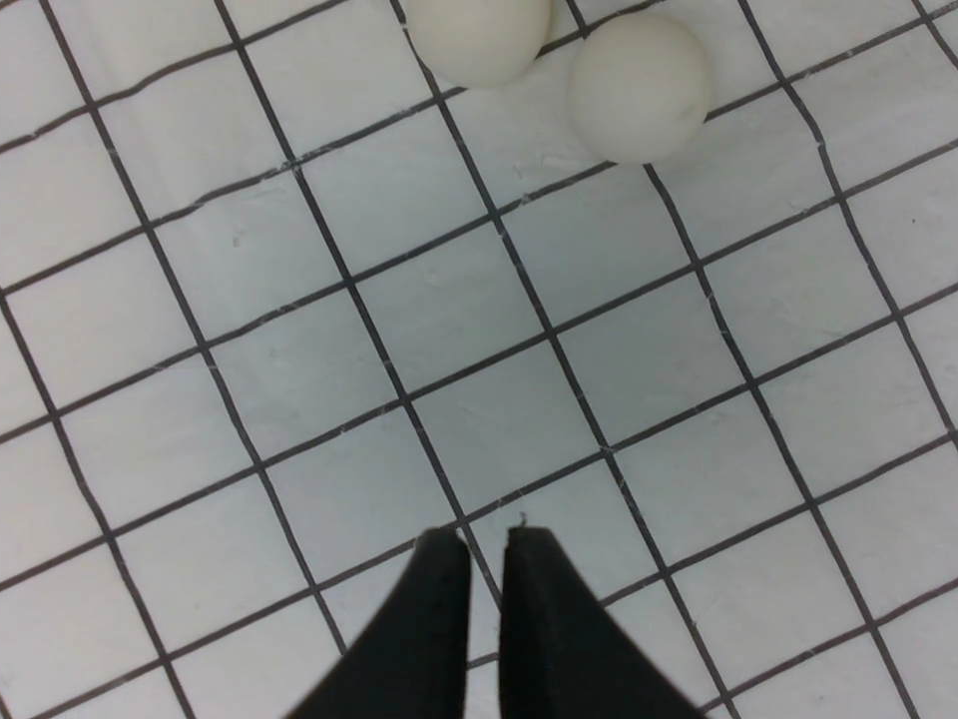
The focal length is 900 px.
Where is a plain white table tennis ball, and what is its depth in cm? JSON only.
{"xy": [639, 96], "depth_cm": 23.9}
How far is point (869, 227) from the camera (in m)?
0.268
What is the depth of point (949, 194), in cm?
26.9
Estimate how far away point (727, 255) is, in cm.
26.7
